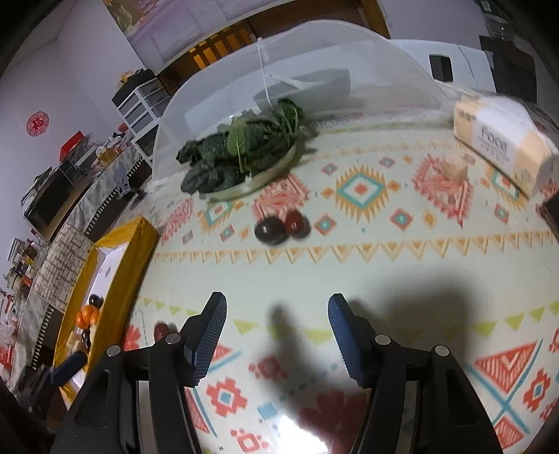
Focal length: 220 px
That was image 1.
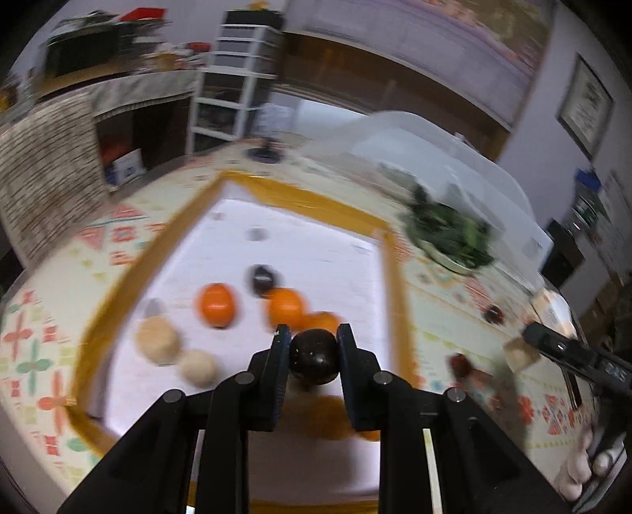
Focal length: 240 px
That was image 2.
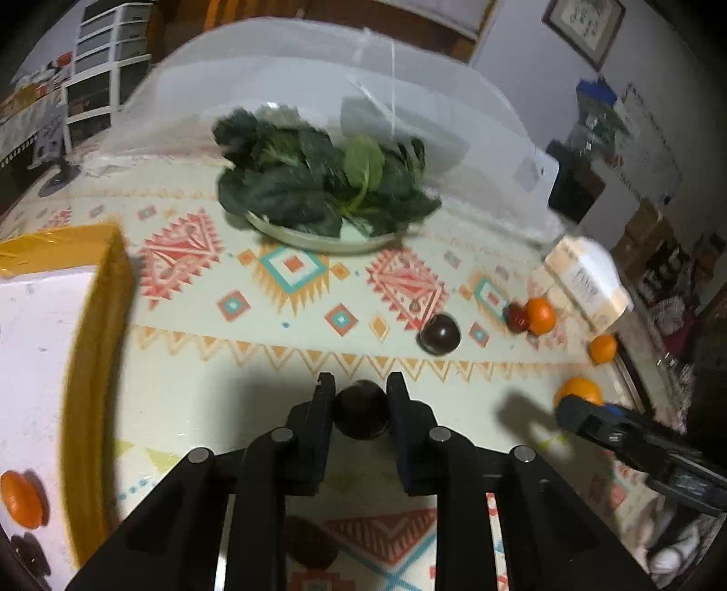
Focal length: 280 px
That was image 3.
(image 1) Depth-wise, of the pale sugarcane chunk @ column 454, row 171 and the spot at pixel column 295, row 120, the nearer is the pale sugarcane chunk @ column 454, row 171.
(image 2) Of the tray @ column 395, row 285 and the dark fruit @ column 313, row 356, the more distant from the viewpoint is the tray.
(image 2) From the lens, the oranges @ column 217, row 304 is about 0.170 meters away.
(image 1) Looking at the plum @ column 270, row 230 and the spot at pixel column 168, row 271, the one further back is the spot at pixel column 168, row 271.
